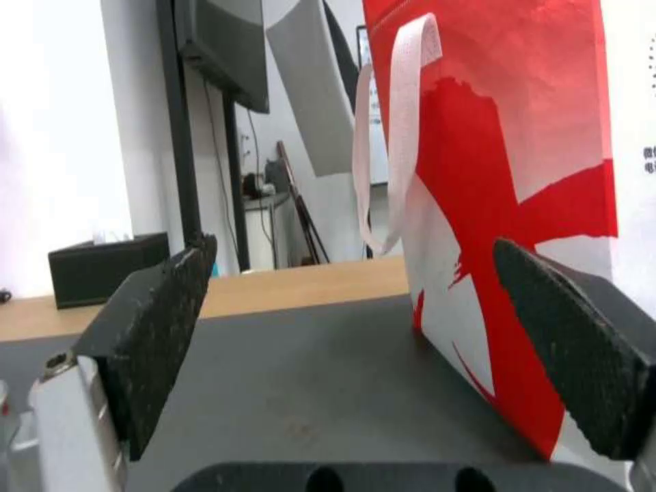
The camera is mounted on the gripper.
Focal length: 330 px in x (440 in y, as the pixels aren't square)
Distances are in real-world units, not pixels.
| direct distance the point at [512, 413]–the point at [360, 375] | 16.5 cm |
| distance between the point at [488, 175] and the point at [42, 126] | 98.4 cm |
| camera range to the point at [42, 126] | 78.4 cm |
